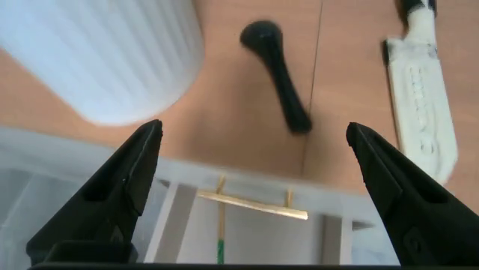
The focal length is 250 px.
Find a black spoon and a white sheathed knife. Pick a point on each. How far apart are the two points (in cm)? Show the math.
Black spoon: pixel (277, 75), depth ≈ 23.5 cm
White sheathed knife: pixel (420, 82), depth ≈ 22.6 cm
Difference in the image plane ≈ 13.2 cm
Depth difference = 23.5 - 22.6 = 0.9 cm
Straight-line distance = √(difference in the image plane² + depth difference²) = √(13.2² + 0.9²) = 13.2 cm
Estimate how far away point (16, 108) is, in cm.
26.8
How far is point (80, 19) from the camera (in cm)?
13.6
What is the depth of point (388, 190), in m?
0.088
